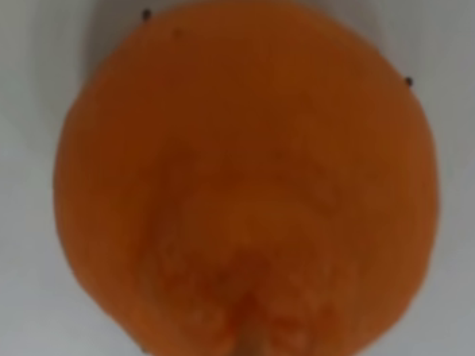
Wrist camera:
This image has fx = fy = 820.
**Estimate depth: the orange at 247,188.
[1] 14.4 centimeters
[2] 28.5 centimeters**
1

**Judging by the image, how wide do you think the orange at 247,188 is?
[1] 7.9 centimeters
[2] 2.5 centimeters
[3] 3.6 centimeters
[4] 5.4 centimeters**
1

